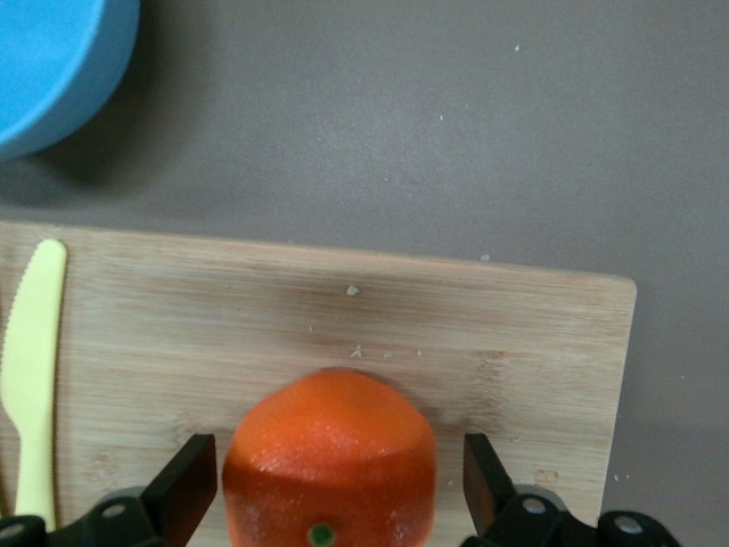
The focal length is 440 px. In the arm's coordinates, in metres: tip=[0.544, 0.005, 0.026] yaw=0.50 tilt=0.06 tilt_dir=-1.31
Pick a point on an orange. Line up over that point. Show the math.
Orange: at (330, 466)
Spot straight below the gripper: (340, 445)
Offset right in the image ≈ 0.000 m
Offset up in the image ≈ 0.012 m (as if seen from straight overhead; perspective puts the point's pixel below the landing spot)
Image right, in the arm's axes = (cos(yaw), sin(yaw)) = (cos(0.50), sin(0.50)) = (0.878, 0.479)
Image up, in the arm's axes = (-sin(yaw), cos(yaw)) = (-0.479, 0.878)
Move = offset right × image right + offset up × image up = 0.000 × (0.878, 0.479) + 0.012 × (-0.479, 0.878) = (-0.006, 0.011) m
Goal = tip + move = (0.544, 0.005) + (-0.006, 0.011) = (0.538, 0.016) m
Distance to move = √((-0.006)² + 0.011²) = 0.013 m
Already lined up (within 0.02 m)? 0.013 < 0.02, so yes
